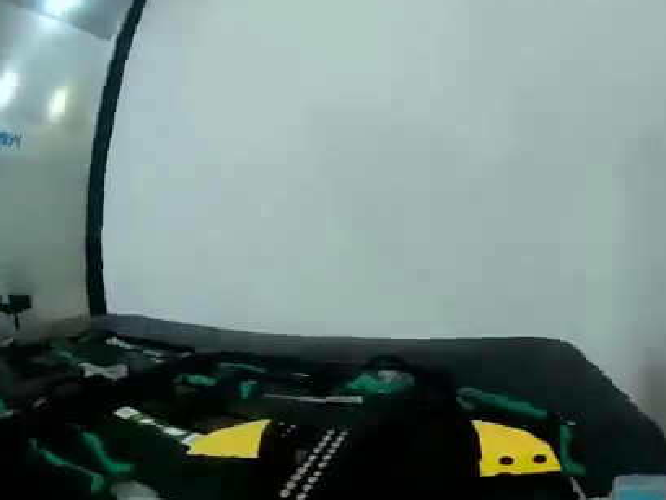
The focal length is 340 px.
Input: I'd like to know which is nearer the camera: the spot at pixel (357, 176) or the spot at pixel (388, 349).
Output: the spot at pixel (388, 349)
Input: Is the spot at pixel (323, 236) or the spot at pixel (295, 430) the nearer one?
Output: the spot at pixel (295, 430)
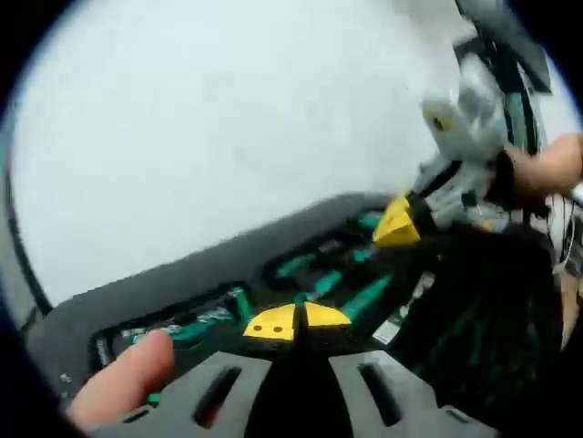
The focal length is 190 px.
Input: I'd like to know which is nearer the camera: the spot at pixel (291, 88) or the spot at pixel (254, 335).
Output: the spot at pixel (254, 335)
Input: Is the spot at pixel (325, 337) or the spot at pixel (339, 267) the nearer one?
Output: the spot at pixel (325, 337)
